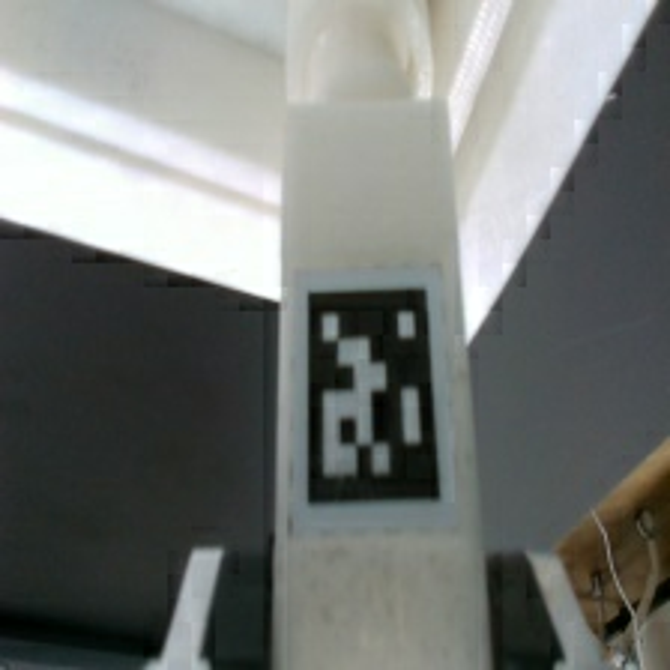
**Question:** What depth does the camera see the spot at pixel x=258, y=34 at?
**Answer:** Close to 129 mm.

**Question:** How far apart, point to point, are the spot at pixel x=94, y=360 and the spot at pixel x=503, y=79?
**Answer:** About 181 mm apart.

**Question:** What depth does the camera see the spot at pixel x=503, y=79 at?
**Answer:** That's 109 mm.

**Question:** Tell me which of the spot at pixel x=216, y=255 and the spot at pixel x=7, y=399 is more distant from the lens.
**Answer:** The spot at pixel x=7, y=399 is the more distant one.

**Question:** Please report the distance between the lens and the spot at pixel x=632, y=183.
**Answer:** Somewhere near 160 mm.

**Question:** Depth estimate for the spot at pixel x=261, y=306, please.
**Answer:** Maybe 191 mm.

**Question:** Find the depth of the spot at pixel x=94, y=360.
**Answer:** 208 mm, roughly.

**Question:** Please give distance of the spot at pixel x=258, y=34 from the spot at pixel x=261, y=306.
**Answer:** Roughly 74 mm.

